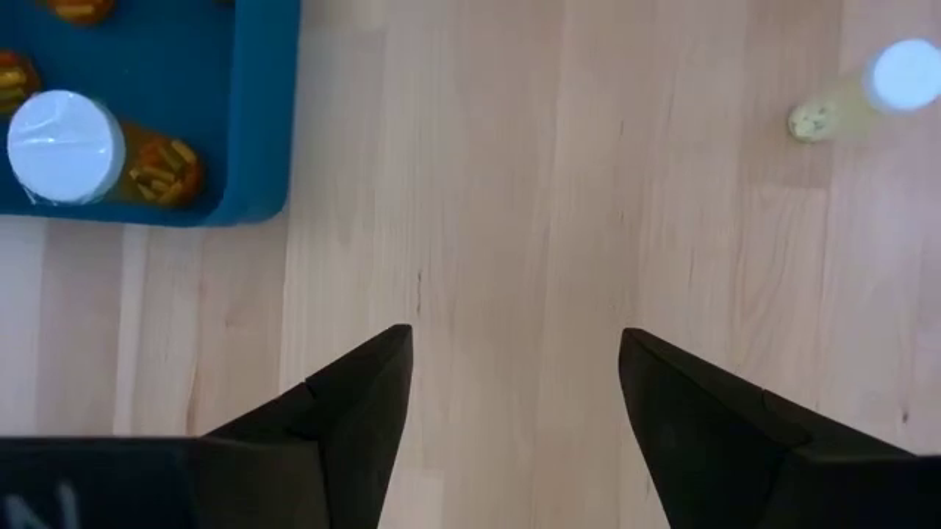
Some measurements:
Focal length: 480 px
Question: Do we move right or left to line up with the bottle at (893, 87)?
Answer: right

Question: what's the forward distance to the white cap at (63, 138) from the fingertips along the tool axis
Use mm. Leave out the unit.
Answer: 103

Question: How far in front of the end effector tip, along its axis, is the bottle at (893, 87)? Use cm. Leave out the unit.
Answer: 10.0

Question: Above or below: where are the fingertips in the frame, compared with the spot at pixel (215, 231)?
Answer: below

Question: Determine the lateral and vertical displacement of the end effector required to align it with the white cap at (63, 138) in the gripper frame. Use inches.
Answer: 7.0 to the left and 1.6 up

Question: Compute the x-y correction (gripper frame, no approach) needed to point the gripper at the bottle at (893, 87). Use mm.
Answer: 152 to the right and 60 up

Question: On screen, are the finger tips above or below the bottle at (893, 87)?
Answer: below

